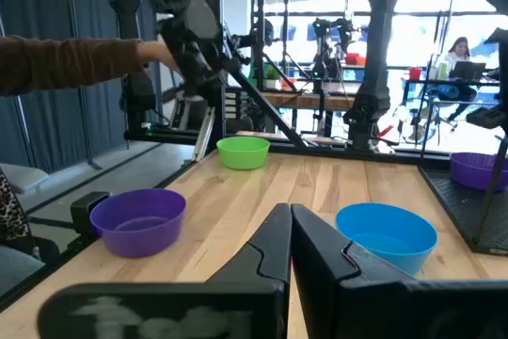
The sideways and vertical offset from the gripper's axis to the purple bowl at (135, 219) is 206 millimetres left and 174 millimetres down.
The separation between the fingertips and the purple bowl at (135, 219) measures 401 millimetres.
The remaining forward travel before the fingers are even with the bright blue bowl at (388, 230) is 268 millimetres.
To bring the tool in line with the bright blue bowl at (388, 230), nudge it right.
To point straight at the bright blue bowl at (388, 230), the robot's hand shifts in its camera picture down.
